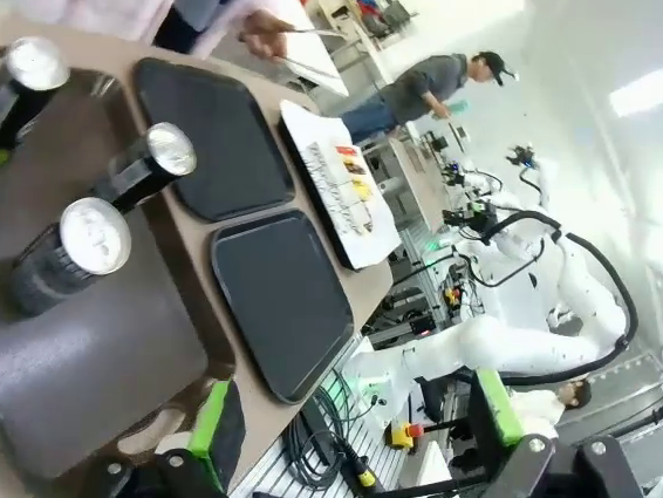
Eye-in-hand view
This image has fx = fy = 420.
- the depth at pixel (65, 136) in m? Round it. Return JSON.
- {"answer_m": 0.4}
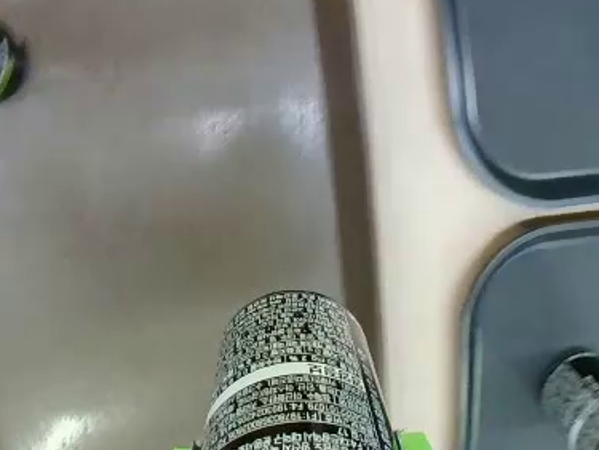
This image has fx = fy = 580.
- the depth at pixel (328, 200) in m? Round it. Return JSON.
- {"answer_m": 0.3}
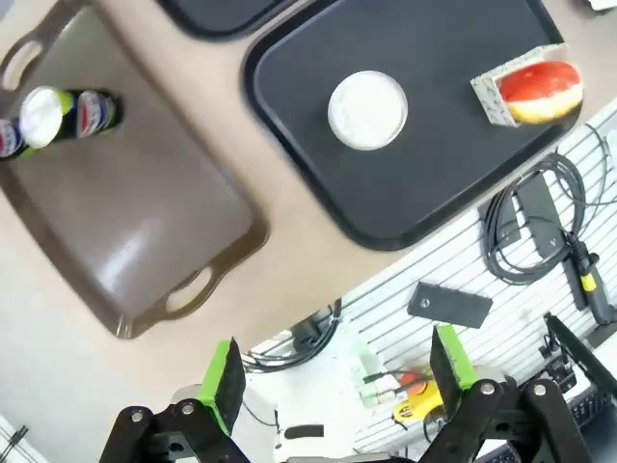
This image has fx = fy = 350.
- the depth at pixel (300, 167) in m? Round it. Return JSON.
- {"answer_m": 0.4}
